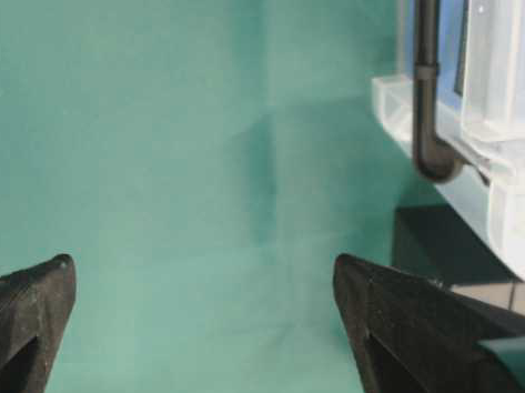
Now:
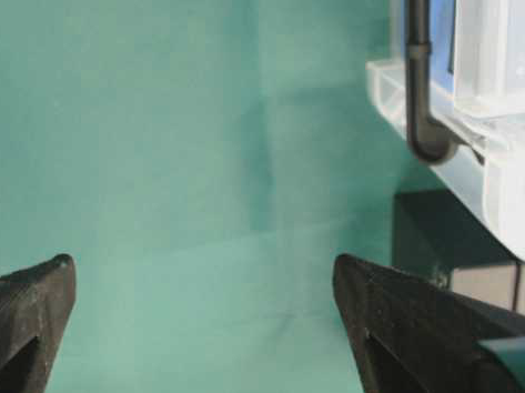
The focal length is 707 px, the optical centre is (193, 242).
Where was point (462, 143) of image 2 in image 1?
[467, 163]
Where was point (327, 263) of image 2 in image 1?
[327, 273]
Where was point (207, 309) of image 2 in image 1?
[206, 317]
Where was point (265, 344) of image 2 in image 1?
[264, 353]
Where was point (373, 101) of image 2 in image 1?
[377, 117]
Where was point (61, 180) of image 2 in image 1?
[66, 186]
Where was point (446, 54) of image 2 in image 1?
[453, 76]
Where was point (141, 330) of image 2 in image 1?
[141, 336]
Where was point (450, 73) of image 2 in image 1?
[458, 96]
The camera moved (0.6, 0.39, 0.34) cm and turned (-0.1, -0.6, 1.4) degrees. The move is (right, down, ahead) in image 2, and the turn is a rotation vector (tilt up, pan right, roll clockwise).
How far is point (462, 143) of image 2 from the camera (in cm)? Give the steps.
Same point in image 1: (467, 163)
Lens distortion: small
Corrected for the turn = (467, 163) rotated by (0.1, 0.6, -1.4) degrees = (474, 155)
Disparity in x = 474 − 462 = 12 px
Pixels from centre = 474 − 193 = 281 px
Depth = (focal length × move right − pixels from centre × move ahead) / disparity = (707 × 0.6 − 281 × 0.34) / 12 = (424.2 − 95.54) / 12 = 328.66 / 12 = 27.4 cm
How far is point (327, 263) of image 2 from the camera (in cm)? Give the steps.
Same point in image 1: (327, 273)
Lens distortion: small
Corrected for the turn = (327, 273) rotated by (0.1, 0.6, -1.4) degrees = (335, 268)
Disparity in x = 335 − 327 = 8 px, too small to triangulate
Estimated depth ≈ 42.9 cm
